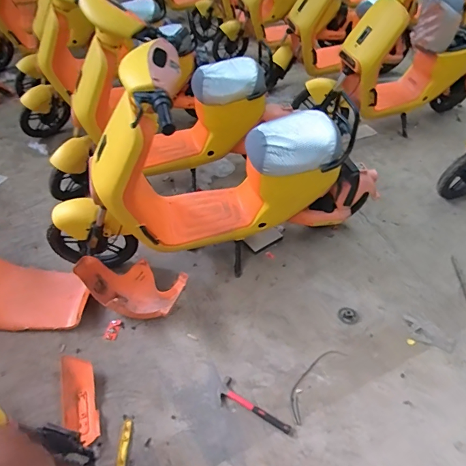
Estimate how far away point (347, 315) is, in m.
1.582
